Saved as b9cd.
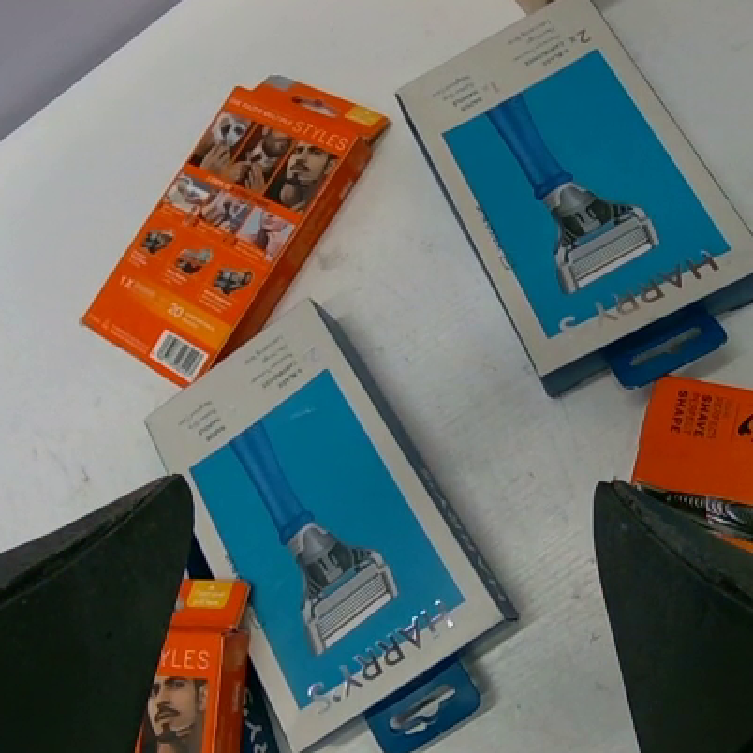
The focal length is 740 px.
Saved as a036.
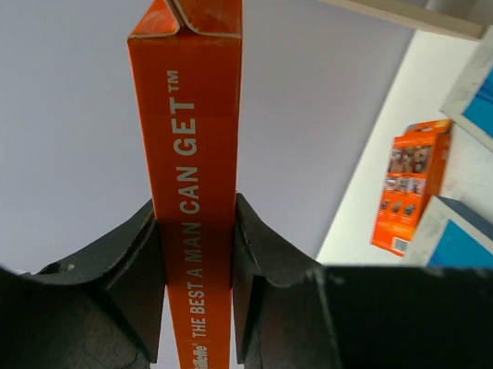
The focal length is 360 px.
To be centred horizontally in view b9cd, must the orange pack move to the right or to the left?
right
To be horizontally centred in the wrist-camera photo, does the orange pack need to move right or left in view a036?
left
